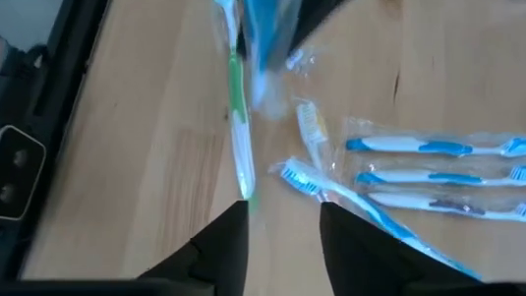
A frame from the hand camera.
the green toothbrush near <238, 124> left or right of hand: Left
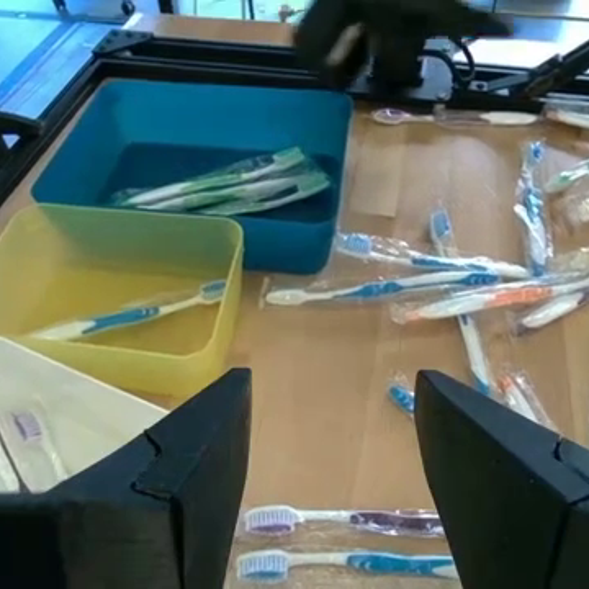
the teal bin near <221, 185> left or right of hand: Left
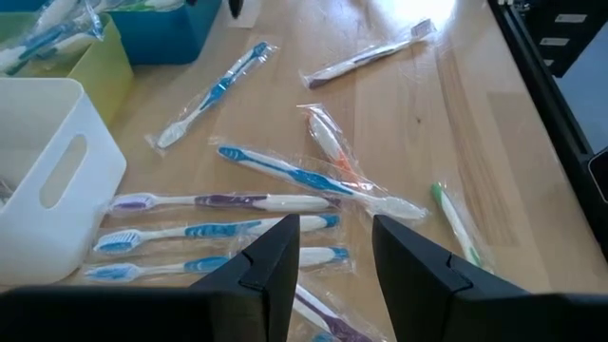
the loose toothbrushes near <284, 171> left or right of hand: Left
